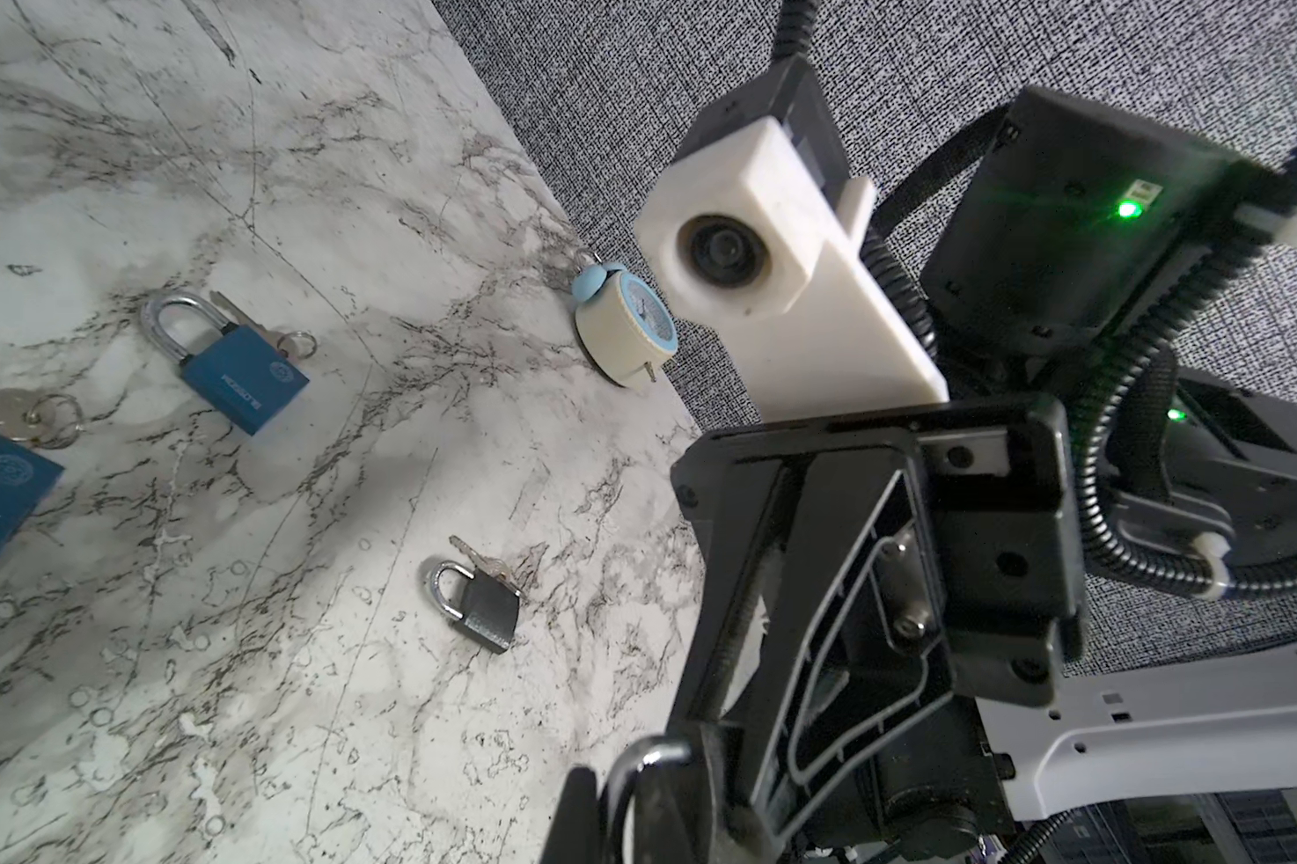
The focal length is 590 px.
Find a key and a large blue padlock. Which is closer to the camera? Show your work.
Key: pixel (36, 420), depth ≈ 19.9 cm
Large blue padlock: pixel (242, 376), depth ≈ 24.7 cm
Compare the depths: 19.9 < 24.7
Closer to the camera: key
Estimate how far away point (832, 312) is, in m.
0.140
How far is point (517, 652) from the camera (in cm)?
31.2
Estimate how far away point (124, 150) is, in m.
0.266
